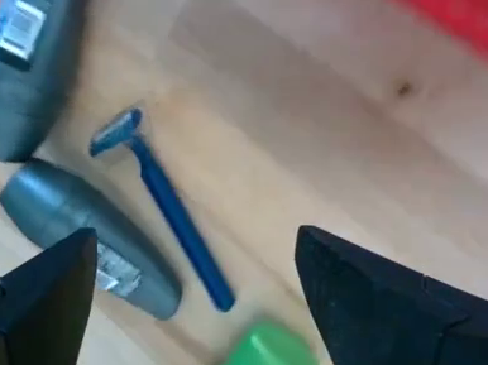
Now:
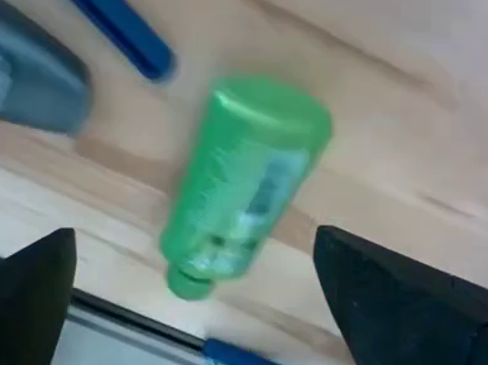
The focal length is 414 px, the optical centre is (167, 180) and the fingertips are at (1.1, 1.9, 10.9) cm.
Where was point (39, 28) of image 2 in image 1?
[162, 258]
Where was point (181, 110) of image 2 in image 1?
[230, 329]
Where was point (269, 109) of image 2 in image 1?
[282, 357]
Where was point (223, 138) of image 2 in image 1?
[251, 363]
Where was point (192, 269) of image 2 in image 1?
out of view
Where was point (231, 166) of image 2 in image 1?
out of view
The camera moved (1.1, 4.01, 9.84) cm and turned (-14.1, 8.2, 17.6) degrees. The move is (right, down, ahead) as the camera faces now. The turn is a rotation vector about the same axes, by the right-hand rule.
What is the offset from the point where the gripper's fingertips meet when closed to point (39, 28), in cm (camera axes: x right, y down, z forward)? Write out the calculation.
Same point in image 1: (162, 258)
Lens distortion: small
Corrected for the turn = (162, 258) rotated by (14.1, -8.2, -17.6) degrees = (112, 164)
Parallax in y = 164 - 28 = 136 px
Pixels from centre = 164 - 180 = -16 px
Depth = (focal length · move down - pixels from centre · move ahead) / parallax = (414 · 4.01 - (-16) · 9.84) / 136 = (1660.14 - (-157.44)) / 136 = 1817.58 / 136 = 13.4 cm
Right of the camera = (x - centre x) · depth / focal length = (39 - 167) · 13.4 / 414 = -4.1 cm
Down from the camera = (y - centre y) · depth / focal length = (28 - 180) · 13.4 / 414 = -4.9 cm
From the fingertips = (right, down, depth) - fingertips = (-4.1, -4.9, 13.4) - (1.1, 1.9, 10.9) = (-5.2, -6.8, 2.5) cm
Would the fingertips close on that exact spot? no
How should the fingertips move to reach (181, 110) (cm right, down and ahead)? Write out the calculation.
Same point in image 1: (230, 329)
Lens distortion: small
Corrected for the turn = (230, 329) rotated by (14.1, -8.2, -17.6) degrees = (194, 206)
Parallax in y = 206 - 110 = 96 px
Pixels from centre = 206 - 180 = 26 px
Depth = (focal length · move down - pixels from centre · move ahead) / parallax = (414 · 4.01 - 26 · 9.84) / 96 = (1660.14 - 255.84) / 96 = 1404.3 / 96 = 14.6 cm
Right of the camera = (x - centre x) · depth / focal length = (181 - 167) · 14.6 / 414 = 0.5 cm
Down from the camera = (y - centre y) · depth / focal length = (110 - 180) · 14.6 / 414 = -2.5 cm
From the fingertips = (right, down, depth) - fingertips = (0.5, -2.5, 14.6) - (1.1, 1.9, 10.9) = (-0.6, -4.4, 3.7) cm
Would the fingertips close on that exact spot? no
